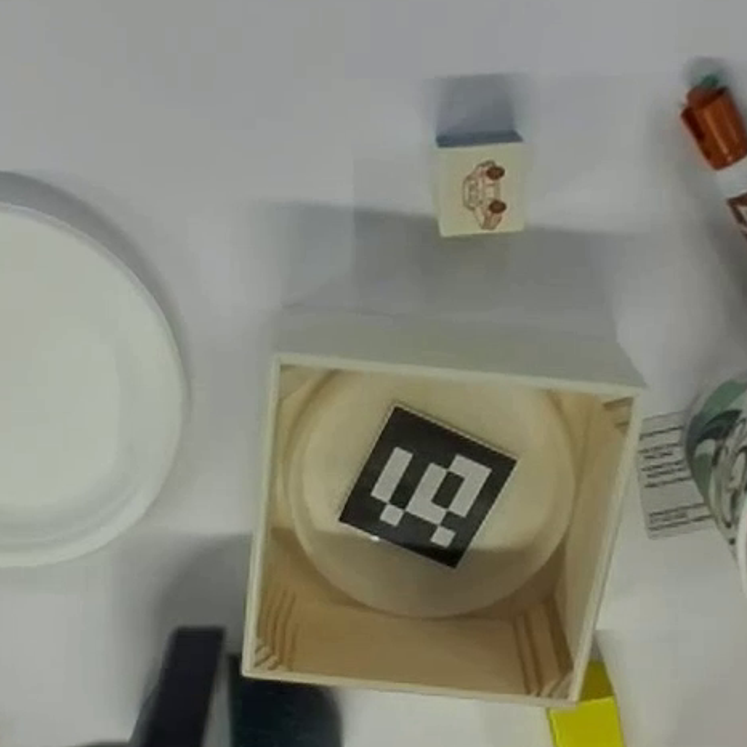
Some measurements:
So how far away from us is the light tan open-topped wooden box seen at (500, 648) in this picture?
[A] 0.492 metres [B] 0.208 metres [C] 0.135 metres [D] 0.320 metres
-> A
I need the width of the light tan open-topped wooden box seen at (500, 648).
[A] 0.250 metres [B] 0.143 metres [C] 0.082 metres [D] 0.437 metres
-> B
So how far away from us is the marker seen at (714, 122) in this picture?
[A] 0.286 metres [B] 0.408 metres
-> B
